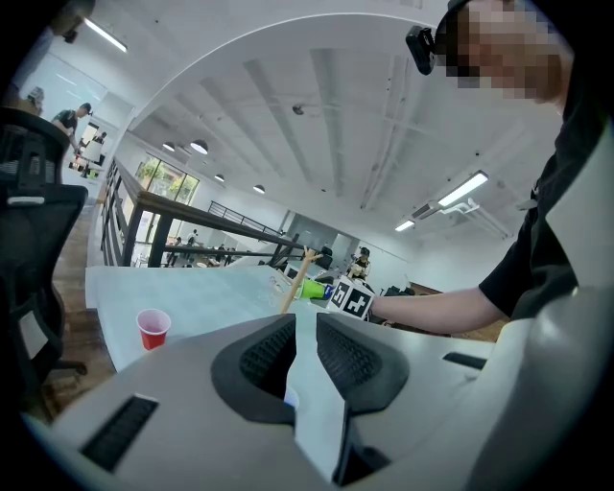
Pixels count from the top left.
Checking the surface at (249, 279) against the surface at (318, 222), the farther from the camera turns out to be the surface at (318, 222).
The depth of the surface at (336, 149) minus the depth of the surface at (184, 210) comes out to 10 ft.
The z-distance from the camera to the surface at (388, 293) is 16 ft.
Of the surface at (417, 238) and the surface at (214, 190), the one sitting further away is the surface at (214, 190).
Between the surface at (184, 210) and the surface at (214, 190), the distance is 27 ft.
